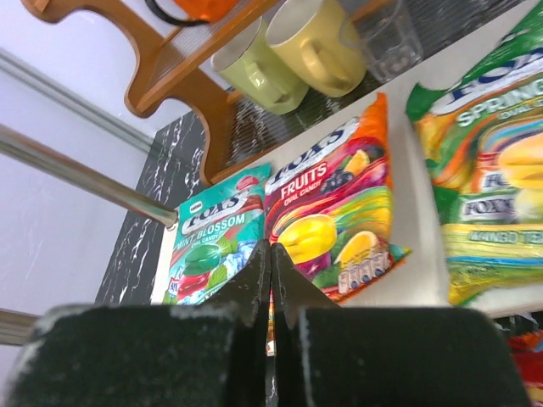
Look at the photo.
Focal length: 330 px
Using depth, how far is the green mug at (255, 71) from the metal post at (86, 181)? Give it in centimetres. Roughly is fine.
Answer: The metal post at (86, 181) lies at a distance from the green mug at (255, 71) of about 21 cm.
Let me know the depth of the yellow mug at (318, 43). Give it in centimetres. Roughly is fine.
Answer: The range from the camera to the yellow mug at (318, 43) is 32 cm.
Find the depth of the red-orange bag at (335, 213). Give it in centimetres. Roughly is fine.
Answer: Measured from the camera, the red-orange bag at (335, 213) is 20 cm away.
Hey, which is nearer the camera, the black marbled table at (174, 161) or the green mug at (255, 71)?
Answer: Comparing the black marbled table at (174, 161) and the green mug at (255, 71), the smaller distance from the camera belongs to the green mug.
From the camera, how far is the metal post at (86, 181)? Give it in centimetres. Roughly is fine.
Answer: The metal post at (86, 181) lies at roughly 35 cm from the camera.
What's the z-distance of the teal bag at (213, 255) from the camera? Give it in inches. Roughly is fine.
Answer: The estimated depth of the teal bag at (213, 255) from the camera is 12 in.
